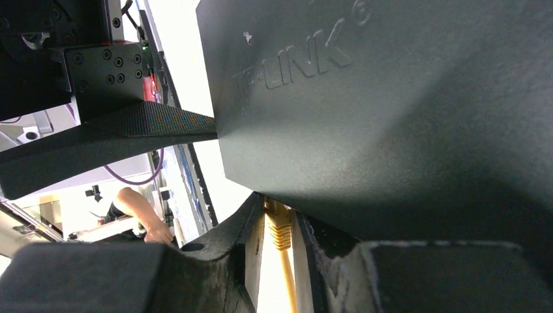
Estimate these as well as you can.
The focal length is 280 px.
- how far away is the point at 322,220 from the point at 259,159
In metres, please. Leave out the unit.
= 0.043
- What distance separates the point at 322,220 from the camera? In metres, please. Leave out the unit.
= 0.094
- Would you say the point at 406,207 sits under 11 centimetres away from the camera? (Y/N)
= Y
